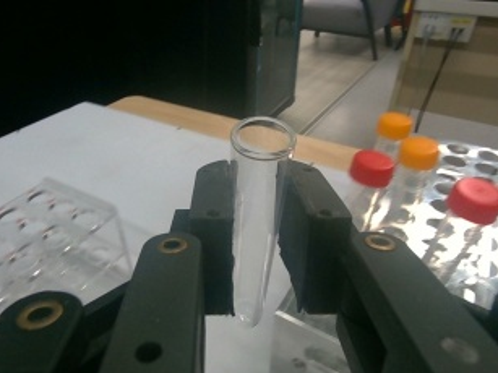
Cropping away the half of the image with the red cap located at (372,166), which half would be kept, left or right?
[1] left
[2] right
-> 1
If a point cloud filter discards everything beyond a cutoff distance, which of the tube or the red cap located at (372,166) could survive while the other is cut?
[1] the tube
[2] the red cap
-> 1
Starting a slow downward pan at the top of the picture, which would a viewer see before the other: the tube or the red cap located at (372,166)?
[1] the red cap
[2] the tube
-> 1
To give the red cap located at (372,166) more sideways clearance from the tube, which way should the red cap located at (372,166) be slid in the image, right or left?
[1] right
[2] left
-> 1
